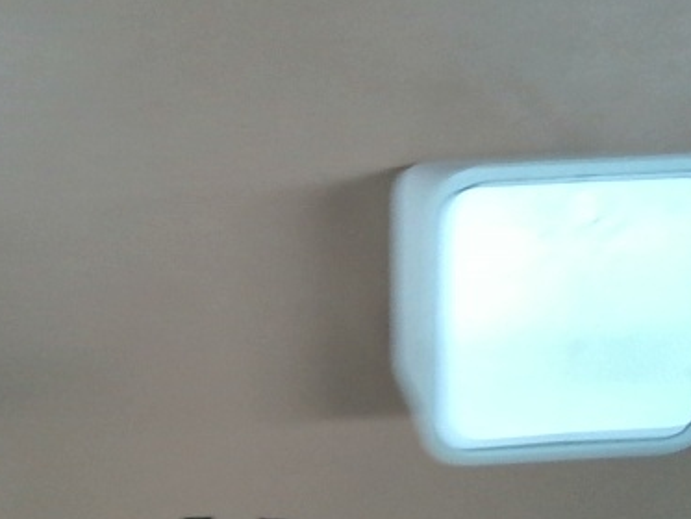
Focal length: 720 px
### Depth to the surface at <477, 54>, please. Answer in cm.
44.1 centimeters.

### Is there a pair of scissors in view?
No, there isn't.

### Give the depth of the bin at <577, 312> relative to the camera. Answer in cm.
34.9 centimeters.

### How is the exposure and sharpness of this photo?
The image is soft and grainy, with the pale area on the right overexposed.

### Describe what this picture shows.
A whitish, box-like object with rounded corners sits on a plain brownish surface, partly cut off at the right edge of the frame.

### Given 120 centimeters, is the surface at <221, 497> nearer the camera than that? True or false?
True.

